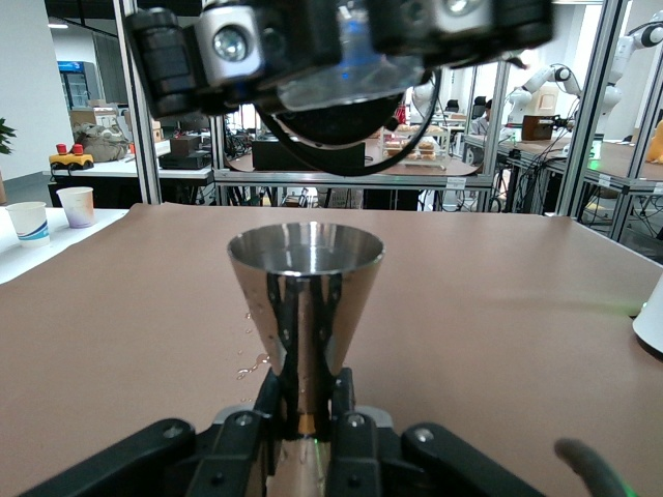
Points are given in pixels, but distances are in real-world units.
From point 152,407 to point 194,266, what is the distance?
1.202ft

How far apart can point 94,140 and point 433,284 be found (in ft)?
5.81

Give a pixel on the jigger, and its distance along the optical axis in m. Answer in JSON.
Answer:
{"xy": [306, 281], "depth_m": 0.101}

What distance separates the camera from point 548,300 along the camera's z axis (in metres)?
0.64

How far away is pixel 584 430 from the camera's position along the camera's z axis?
0.39 meters

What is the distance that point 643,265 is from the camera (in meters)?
0.79

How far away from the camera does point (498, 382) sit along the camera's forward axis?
449mm

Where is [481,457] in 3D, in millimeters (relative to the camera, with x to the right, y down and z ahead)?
(37, 52, 101)

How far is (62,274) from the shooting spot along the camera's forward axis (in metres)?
0.69

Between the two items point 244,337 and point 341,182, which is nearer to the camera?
point 244,337

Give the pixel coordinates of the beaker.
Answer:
(348, 88)

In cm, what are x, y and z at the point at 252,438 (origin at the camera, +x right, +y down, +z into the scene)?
(-2.2, 5.1, 10.9)

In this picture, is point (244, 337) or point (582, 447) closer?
point (582, 447)

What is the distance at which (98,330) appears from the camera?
20.80 inches

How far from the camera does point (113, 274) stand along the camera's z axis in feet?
2.28

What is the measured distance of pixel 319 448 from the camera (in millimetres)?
129

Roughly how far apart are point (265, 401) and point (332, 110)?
0.15m

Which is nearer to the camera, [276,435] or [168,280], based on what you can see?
[276,435]

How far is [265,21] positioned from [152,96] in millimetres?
59
